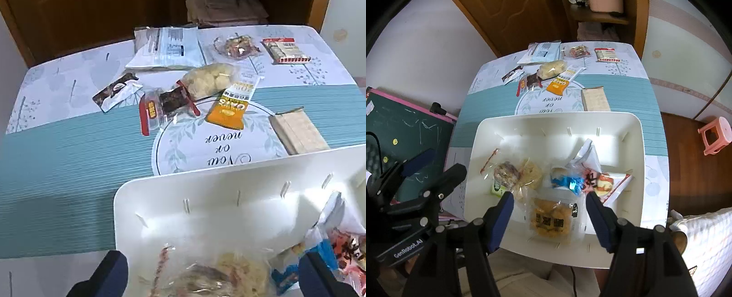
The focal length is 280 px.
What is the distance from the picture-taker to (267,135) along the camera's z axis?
0.387 m

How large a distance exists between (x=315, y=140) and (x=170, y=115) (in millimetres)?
213

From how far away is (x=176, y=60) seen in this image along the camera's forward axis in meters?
0.462

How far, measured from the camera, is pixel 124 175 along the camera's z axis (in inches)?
14.54

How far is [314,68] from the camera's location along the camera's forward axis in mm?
470

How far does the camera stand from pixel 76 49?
138.8 centimetres

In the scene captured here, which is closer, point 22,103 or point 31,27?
point 22,103

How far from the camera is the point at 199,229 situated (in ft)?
1.028

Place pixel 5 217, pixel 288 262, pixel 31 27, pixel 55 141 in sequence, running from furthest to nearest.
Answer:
pixel 31 27 > pixel 55 141 > pixel 5 217 > pixel 288 262

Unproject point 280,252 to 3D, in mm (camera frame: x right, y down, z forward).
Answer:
(112, 118, 288)

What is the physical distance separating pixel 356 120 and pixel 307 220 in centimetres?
21.3

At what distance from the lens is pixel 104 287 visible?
0.293 ft

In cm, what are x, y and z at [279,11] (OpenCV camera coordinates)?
(31.9, -49.2, 84.5)

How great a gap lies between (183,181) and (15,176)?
29.6 centimetres

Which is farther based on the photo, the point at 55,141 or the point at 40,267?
the point at 55,141

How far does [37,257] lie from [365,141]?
0.508 m

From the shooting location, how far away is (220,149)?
379 mm

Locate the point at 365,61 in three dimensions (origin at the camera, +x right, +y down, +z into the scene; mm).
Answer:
(653, -343, 823)

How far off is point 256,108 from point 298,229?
0.653 feet

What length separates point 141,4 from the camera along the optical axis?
123.6 cm

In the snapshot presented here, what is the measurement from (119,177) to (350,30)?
0.822m

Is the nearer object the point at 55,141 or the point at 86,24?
the point at 55,141

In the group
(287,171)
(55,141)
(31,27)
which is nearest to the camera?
(287,171)
